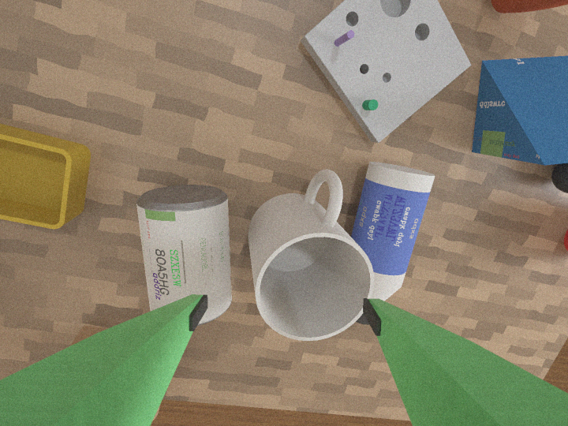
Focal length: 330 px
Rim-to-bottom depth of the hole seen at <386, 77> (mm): 7 millimetres
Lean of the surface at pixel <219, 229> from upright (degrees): 35°
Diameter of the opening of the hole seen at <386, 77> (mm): 8 millimetres
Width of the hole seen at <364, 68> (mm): 8 millimetres
